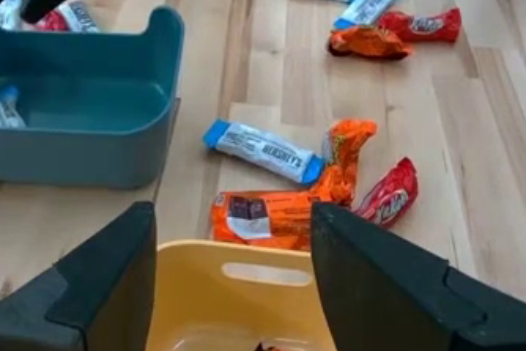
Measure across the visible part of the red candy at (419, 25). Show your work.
Physical size ≈ 7.7 cm
Endpoints: (378, 25), (460, 25)
Apparent size = 460 - 378 = 82 px
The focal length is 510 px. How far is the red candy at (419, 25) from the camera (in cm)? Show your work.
Distance = focal length · physical size / apparent size = 510 · 7.7 / 82 = 47.9 cm
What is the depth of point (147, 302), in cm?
9.4
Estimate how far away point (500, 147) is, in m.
0.403
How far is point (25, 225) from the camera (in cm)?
36.6
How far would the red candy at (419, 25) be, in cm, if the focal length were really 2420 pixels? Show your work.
Distance = focal length · physical size / apparent size = 2420 · 7.7 / 82 = 227.2 cm
